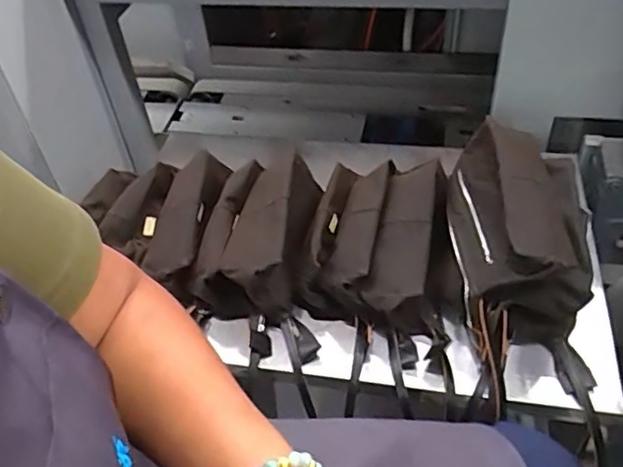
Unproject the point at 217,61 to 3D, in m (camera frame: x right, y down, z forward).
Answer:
(-0.270, -0.494, 1.714)

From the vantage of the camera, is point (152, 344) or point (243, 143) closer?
point (152, 344)

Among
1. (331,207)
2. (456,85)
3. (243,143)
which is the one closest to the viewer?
(331,207)

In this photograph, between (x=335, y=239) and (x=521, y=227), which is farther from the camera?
(x=335, y=239)

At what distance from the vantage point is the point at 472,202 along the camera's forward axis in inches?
29.73

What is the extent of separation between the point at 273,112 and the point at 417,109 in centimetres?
37.1

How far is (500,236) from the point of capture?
2.273 ft

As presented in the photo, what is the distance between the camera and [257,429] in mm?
300

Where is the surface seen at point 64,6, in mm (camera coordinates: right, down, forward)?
(-456, -419, 1096)

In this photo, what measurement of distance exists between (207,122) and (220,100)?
3.20 inches

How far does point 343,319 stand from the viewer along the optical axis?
752mm

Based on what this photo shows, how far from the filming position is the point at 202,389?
0.325 metres

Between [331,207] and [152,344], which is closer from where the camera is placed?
[152,344]

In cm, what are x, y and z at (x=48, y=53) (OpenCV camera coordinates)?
(-49.6, -34.0, 112.2)

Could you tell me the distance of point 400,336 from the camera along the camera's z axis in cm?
72.3

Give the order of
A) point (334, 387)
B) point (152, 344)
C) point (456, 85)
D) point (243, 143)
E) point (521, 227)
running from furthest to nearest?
1. point (456, 85)
2. point (243, 143)
3. point (334, 387)
4. point (521, 227)
5. point (152, 344)

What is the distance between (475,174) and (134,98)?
80.8 centimetres

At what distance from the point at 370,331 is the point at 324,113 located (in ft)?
2.898

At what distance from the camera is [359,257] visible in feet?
2.402

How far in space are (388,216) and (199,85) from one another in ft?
3.556

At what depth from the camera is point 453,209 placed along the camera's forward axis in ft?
2.547

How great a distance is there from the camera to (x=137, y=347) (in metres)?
0.352

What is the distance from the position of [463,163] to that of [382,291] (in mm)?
221
